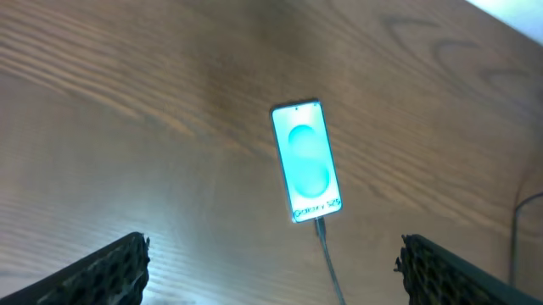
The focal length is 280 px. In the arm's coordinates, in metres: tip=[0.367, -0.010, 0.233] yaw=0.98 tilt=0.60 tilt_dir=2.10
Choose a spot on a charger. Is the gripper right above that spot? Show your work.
Charger: at (330, 264)
Spot straight below the gripper: (213, 196)
Gap right in the image ≈ 0.154 m
Gap up in the image ≈ -0.091 m
Image right, in the arm's axes = (cos(yaw), sin(yaw)) = (cos(0.98), sin(0.98)) = (0.557, 0.830)
Image up, in the arm's axes = (-sin(yaw), cos(yaw)) = (-0.830, 0.557)
Move = gap right * image right + gap up * image up = 0.154 * (0.557, 0.830) + (-0.091) * (-0.830, 0.557) = (0.161, 0.077) m
Target = tip + move = (0.367, -0.010) + (0.161, 0.077) = (0.528, 0.067) m
Distance to move = sqrt(0.161^2 + 0.077^2) = 0.178 m
Lined up (within 0.02 m)? 0.178 >= 0.02, so no
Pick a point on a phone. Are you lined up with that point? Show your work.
Phone: at (305, 161)
Spot straight below the gripper: (213, 196)
Gap right in the image ≈ 0.112 m
Gap up in the image ≈ 0.044 m
Image right, in the arm's axes = (cos(yaw), sin(yaw)) = (cos(0.98), sin(0.98)) = (0.557, 0.830)
Image up, in the arm's axes = (-sin(yaw), cos(yaw)) = (-0.830, 0.557)
Move = gap right * image right + gap up * image up = 0.112 * (0.557, 0.830) + 0.044 * (-0.830, 0.557) = (0.026, 0.117) m
Target = tip + move = (0.367, -0.010) + (0.026, 0.117) = (0.393, 0.107) m
Distance to move = sqrt(0.026^2 + 0.117^2) = 0.120 m
Lined up (within 0.02 m)? 0.120 >= 0.02, so no
